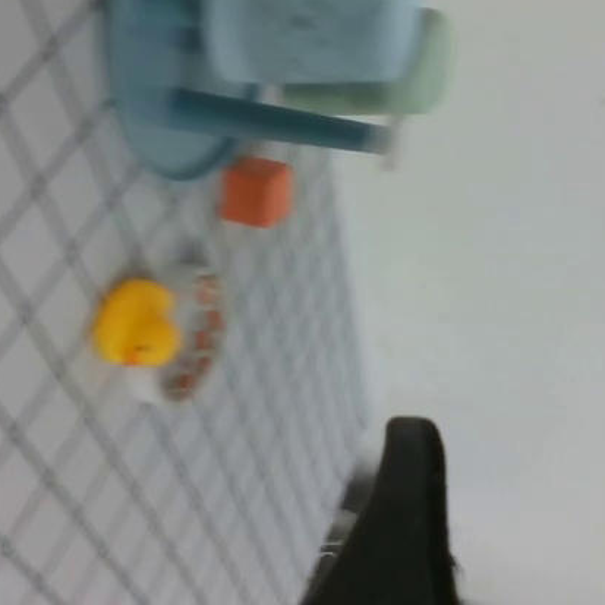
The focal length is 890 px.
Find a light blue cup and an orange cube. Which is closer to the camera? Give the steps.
Light blue cup: pixel (305, 8), depth ≈ 38.1 cm
Orange cube: pixel (257, 183), depth ≈ 55.2 cm
Compare the depths: 38.1 < 55.2
Closer: light blue cup
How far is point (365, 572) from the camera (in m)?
0.08
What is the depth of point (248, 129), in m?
0.47
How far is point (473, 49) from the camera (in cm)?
64.4
